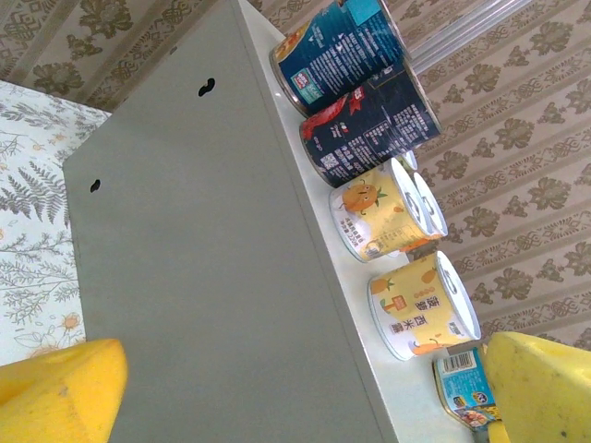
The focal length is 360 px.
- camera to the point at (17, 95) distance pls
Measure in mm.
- about 501 mm
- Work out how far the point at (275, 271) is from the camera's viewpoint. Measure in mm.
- about 296 mm
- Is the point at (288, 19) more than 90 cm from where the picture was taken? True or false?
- false
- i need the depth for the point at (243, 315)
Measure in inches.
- about 12.2 in
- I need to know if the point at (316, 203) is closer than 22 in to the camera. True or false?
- true
